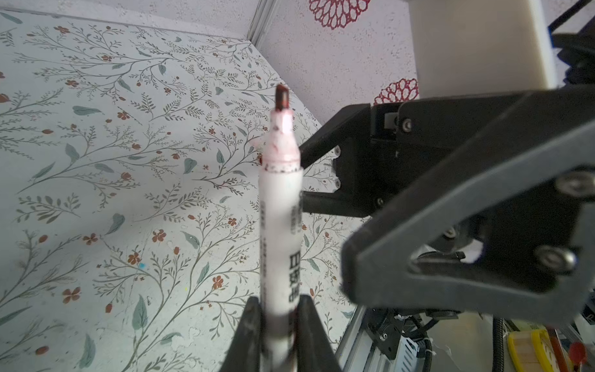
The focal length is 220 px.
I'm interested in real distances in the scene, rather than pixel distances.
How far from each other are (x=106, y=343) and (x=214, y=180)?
0.748ft

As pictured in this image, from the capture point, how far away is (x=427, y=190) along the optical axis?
0.197ft

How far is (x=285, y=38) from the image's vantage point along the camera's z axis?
716 millimetres

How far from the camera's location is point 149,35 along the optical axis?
46.1cm

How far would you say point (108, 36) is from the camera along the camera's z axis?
0.394 meters

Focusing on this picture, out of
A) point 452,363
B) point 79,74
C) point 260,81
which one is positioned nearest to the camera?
point 79,74

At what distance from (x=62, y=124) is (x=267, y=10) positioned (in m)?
0.660

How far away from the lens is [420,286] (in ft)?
0.211

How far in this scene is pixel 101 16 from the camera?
0.420m

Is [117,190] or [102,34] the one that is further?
[102,34]

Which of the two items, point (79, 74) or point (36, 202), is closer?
point (36, 202)

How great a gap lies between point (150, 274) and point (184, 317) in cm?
6.2

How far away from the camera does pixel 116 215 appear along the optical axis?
0.845 ft

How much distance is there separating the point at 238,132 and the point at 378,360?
45.9cm

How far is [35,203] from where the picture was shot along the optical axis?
0.219 meters

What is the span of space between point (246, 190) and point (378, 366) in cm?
34.5

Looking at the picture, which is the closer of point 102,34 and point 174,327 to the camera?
point 174,327

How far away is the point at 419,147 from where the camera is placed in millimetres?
118

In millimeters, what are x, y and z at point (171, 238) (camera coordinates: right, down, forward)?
(-169, 66, 281)

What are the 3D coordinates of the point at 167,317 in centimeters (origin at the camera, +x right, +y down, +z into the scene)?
(-14.7, 14.0, 23.9)

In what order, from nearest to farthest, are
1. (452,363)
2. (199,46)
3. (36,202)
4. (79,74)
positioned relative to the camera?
(36,202)
(79,74)
(452,363)
(199,46)

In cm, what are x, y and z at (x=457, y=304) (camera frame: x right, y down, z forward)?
(4.8, 3.3, 7.0)

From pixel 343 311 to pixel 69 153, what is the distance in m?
0.457
